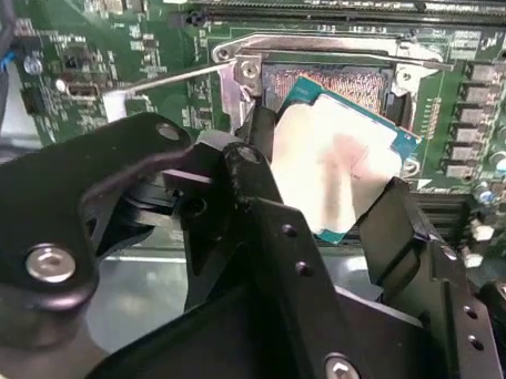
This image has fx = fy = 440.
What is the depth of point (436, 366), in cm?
8.0
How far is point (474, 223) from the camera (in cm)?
23.5
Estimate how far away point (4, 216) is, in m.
0.06
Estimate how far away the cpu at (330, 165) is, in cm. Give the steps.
True span: about 4.2 cm
Opposite edges: (274, 134), (380, 193)
Apparent span = sqrt((380 - 274)^2 + (193 - 134)^2) = 121 px
Depth = focal length * true span / apparent span = 440 * 4.2 / 121 = 15.3 cm
